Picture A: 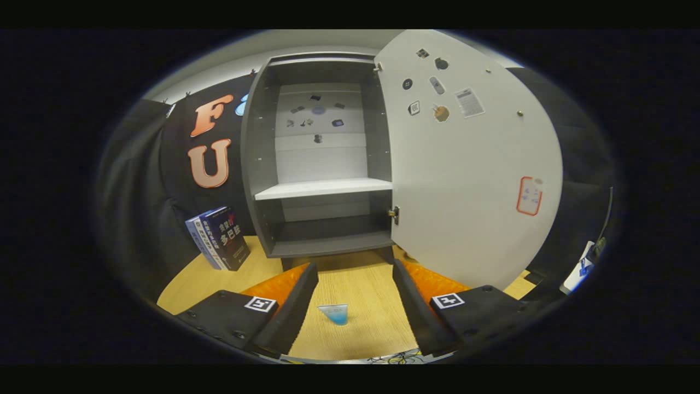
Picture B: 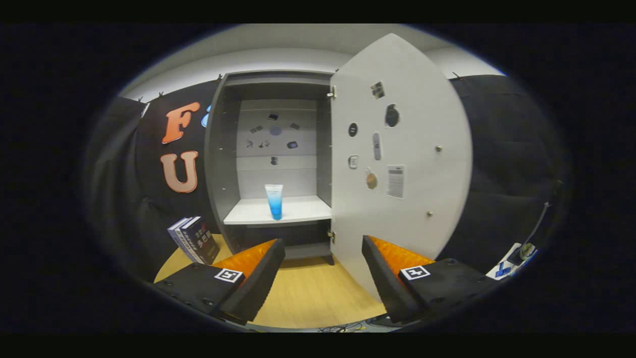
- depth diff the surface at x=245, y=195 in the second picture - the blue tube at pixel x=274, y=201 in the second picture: 27.1 cm.
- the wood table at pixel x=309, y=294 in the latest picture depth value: 45.9 cm.
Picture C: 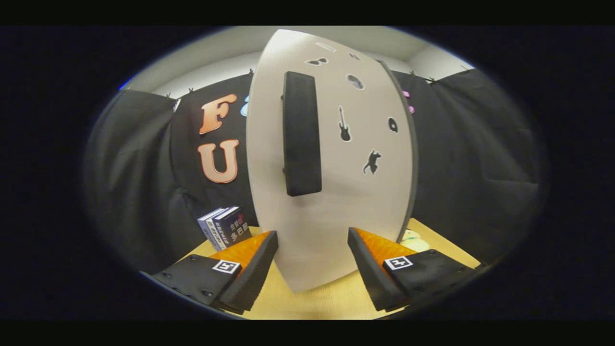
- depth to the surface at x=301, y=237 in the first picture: 51.4 cm.
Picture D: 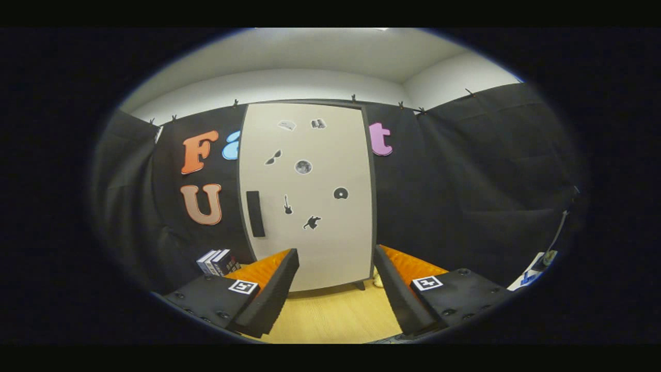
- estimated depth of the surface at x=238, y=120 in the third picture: 84.8 cm.
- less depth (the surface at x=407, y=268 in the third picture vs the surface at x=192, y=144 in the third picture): The surface at x=407, y=268 in the third picture.
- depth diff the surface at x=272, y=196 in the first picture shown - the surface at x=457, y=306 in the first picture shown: 32.9 cm.
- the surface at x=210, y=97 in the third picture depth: 81.5 cm.
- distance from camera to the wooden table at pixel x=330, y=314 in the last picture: 44.6 cm.
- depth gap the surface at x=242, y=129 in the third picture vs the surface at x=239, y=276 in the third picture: 78.6 cm.
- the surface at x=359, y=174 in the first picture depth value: 72.4 cm.
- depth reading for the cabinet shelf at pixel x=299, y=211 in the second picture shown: 61.2 cm.
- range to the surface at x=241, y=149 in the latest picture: 38.8 cm.
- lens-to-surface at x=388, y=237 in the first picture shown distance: 51.4 cm.
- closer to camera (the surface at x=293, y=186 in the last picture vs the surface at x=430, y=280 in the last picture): The surface at x=430, y=280 in the last picture.
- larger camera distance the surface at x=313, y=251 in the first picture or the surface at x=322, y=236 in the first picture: The surface at x=322, y=236 in the first picture.
